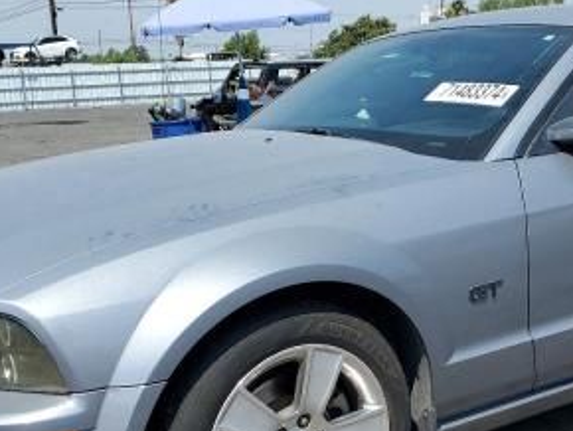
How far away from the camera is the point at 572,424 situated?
3.84 m

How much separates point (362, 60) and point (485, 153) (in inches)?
46.9

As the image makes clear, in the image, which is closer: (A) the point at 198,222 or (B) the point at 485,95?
(A) the point at 198,222

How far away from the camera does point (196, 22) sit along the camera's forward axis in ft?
53.4

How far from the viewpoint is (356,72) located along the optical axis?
4.14 meters

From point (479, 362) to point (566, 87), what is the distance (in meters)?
0.97

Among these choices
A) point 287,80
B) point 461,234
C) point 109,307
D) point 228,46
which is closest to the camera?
point 109,307

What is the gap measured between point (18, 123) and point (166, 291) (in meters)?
25.6

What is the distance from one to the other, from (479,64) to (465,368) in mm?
1139

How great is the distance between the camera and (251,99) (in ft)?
56.5

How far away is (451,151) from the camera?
3.23 m

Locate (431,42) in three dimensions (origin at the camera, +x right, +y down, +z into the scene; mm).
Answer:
(553, -655, 4018)

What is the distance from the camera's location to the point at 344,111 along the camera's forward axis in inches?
150

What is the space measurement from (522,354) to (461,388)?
238 mm

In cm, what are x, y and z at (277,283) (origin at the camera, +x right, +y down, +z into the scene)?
(-2, 17, 268)

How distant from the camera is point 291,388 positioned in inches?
112

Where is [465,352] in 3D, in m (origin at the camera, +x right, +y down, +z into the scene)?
(0.52, 0.40, 3.03)

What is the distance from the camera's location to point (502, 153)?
319cm

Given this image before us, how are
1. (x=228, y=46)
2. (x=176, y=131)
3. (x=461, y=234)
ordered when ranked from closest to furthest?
(x=461, y=234)
(x=176, y=131)
(x=228, y=46)

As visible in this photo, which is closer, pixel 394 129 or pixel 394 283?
pixel 394 283

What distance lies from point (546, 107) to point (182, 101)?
10619mm

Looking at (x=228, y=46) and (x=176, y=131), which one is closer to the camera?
(x=176, y=131)

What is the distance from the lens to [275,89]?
58.5 ft
